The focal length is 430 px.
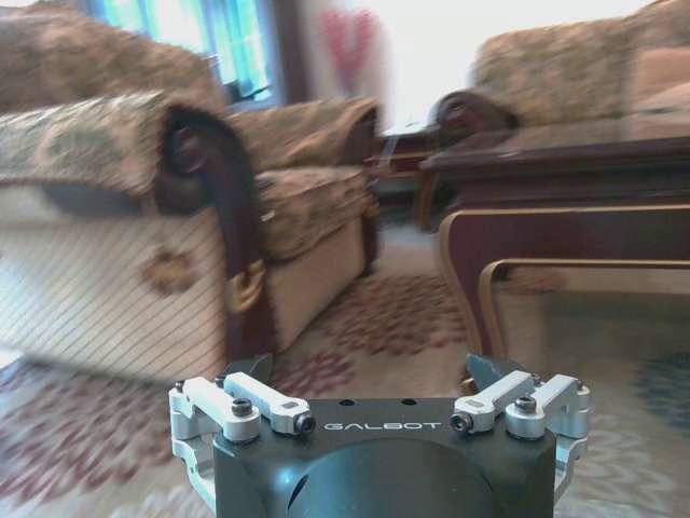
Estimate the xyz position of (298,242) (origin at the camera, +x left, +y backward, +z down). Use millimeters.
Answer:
(121, -1059, -56)

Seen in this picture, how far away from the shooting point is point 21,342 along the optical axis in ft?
3.78

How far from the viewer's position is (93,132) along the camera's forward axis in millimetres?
666

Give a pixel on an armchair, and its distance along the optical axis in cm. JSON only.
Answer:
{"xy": [163, 206], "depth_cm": 72.1}

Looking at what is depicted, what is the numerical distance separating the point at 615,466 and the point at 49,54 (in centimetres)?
157.7

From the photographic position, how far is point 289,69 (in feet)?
8.95

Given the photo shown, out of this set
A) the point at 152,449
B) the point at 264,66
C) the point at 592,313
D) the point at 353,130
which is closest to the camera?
the point at 152,449

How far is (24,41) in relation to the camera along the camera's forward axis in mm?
1071

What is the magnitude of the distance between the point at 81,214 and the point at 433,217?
69.05 inches

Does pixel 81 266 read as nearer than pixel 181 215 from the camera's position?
No

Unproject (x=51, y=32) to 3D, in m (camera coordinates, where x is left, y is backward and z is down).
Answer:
(0.804, -1.147, -0.631)

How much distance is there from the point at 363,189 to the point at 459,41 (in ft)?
5.66

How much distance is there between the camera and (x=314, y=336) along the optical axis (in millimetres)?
1263

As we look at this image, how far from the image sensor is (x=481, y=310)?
0.83 m

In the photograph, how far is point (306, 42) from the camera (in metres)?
2.91

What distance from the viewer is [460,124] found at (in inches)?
73.30

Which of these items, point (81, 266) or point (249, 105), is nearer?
point (81, 266)

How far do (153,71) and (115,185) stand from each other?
985 mm
